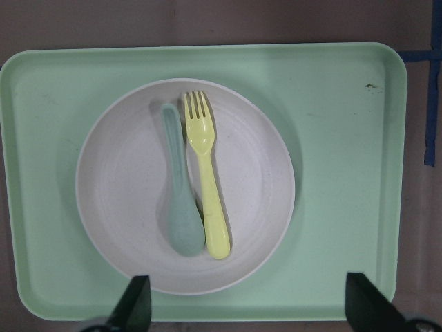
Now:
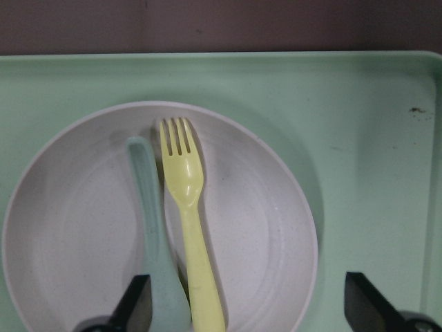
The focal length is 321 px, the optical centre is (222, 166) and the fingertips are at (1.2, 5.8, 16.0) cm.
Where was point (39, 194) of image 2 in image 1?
[100, 148]
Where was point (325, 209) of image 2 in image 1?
[304, 160]
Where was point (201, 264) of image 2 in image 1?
[213, 197]
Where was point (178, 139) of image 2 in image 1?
[197, 107]
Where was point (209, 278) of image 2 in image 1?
[218, 208]
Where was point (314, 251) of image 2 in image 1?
[292, 189]
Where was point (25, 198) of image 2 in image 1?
[90, 149]
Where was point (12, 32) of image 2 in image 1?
[79, 32]
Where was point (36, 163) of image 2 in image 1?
[99, 124]
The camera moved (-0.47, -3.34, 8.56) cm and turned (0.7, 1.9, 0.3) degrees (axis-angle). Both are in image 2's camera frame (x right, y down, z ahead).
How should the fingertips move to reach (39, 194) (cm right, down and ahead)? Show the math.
In image 1: (100, 148)
Lens distortion: small
Corrected for the turn = (100, 148) rotated by (-0.7, -1.9, -0.3) degrees = (88, 152)
Parallax in x = 88 − 39 = 49 px
Pixels from centre = 88 − 222 = -134 px
Depth = (focal length × move right − pixels from centre × move ahead) ÷ parallax = (321 × (-0.47) − (-134) × 8.56) ÷ 49 = (-150.87 − (-1147.04)) ÷ 49 = 996.17 ÷ 49 = 20.3 cm
Right of the camera = (x − centre x) × depth ÷ focal length = (39 − 222) × 20.3 ÷ 321 = -11.6 cm
Down from the camera = (y − centre y) × depth ÷ focal length = (194 − 166) × 20.3 ÷ 321 = 1.8 cm
Offset = (right, down, depth) − fingertips = (-11.6, 1.8, 20.3) − (1.2, 5.8, 16.0) = (-12.8, -4.0, 4.3) cm
If I closed now, would that point be between the fingertips? no
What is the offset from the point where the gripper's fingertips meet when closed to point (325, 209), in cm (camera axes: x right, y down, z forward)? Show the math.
In image 1: (304, 160)
Lens distortion: small
Corrected for the turn = (304, 160) rotated by (-0.7, -1.9, -0.3) degrees = (293, 164)
Parallax in y = 164 − 209 = -45 px
Pixels from centre = 164 − 166 = -2 px
Depth = (focal length × move down − pixels from centre × move ahead) ÷ parallax = (321 × (-3.34) − (-2) × 8.56) ÷ (-45) = (-1072.14 − (-17.12)) ÷ (-45) = -1055.02 ÷ (-45) = 23.4 cm
Right of the camera = (x − centre x) × depth ÷ focal length = (325 − 222) × 23.4 ÷ 321 = 7.5 cm
Down from the camera = (y − centre y) × depth ÷ focal length = (209 − 166) × 23.4 ÷ 321 = 3.1 cm
Offset = (right, down, depth) − fingertips = (7.5, 3.1, 23.4) − (1.2, 5.8, 16.0) = (6.3, -2.7, 7.4) cm
If I closed now, would that point be between the fingertips? no
